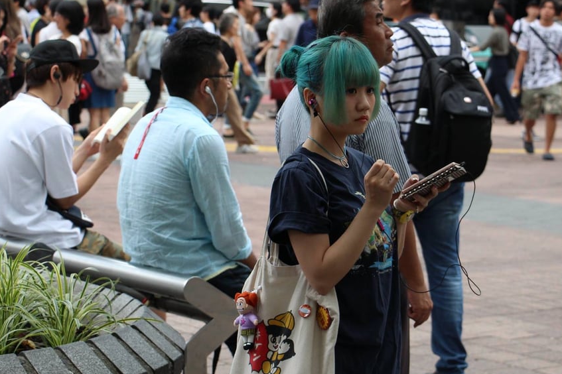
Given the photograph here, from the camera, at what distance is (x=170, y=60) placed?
468 centimetres

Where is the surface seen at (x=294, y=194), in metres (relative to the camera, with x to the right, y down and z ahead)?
(0.04, 0.02, 2.95)

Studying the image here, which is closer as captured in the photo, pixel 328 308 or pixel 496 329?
pixel 328 308

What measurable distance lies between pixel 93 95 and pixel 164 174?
798 centimetres

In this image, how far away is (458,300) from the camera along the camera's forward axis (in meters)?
5.16

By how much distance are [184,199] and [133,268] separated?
1.32 feet

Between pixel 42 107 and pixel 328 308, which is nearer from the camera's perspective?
pixel 328 308

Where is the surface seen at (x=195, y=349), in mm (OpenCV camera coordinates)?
(-302, 576, 3956)

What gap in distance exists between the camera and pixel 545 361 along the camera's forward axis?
5.75m

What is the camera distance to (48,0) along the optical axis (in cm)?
1384

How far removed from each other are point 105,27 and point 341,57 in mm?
9310

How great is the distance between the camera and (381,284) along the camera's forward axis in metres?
3.10

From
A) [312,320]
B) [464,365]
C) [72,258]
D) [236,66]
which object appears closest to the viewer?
[312,320]

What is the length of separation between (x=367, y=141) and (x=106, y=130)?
5.10ft

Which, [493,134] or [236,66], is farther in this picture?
[493,134]

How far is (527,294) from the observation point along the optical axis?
724 centimetres

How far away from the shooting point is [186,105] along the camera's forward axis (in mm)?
4657

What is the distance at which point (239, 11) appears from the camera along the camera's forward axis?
17.7 metres

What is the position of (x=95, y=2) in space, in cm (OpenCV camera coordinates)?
(-198, -198, 1193)

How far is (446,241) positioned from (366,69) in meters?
2.24

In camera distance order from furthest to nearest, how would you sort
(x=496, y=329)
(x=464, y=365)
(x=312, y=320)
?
(x=496, y=329) → (x=464, y=365) → (x=312, y=320)

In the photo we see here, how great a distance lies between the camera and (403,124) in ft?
16.9

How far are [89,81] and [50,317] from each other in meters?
8.83
